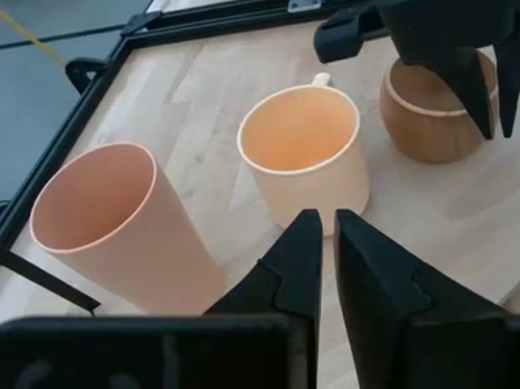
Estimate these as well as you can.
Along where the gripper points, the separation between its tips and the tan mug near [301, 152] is 23 cm.
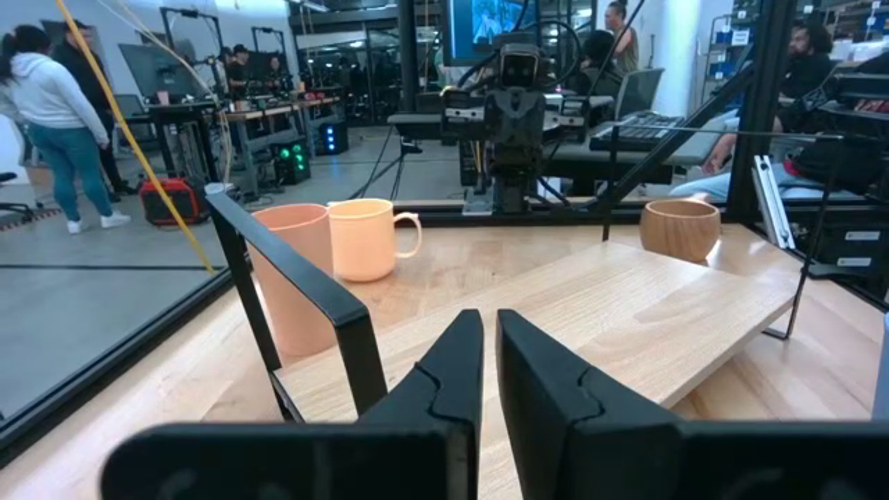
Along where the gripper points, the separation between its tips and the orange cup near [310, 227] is 27 cm.
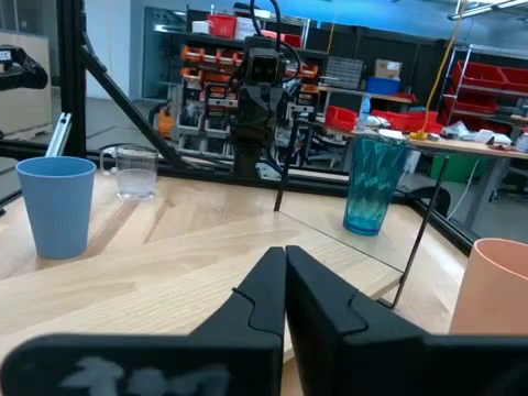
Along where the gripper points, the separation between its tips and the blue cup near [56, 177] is 26 cm.
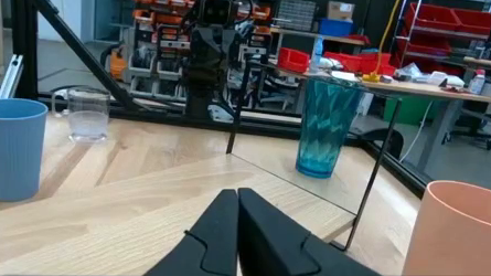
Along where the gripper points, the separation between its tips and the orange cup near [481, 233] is 10 cm.
